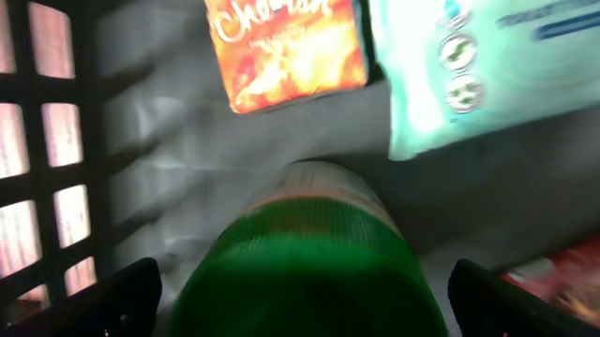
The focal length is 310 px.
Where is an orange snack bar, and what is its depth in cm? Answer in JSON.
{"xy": [286, 41], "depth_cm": 10.6}
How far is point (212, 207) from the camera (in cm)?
15.5
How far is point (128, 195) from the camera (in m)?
0.152
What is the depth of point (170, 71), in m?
0.140
